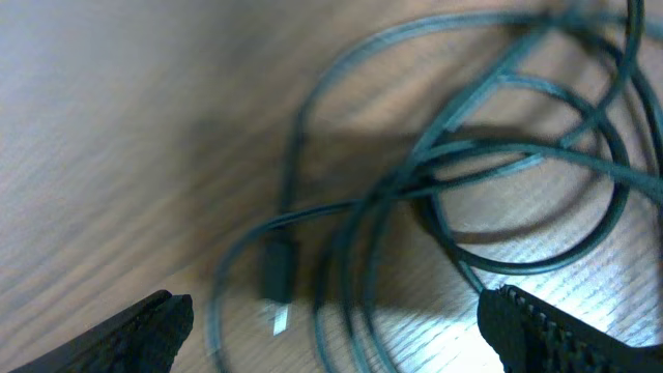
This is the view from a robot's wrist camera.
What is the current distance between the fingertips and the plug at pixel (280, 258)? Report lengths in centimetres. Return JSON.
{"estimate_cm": 5.5}
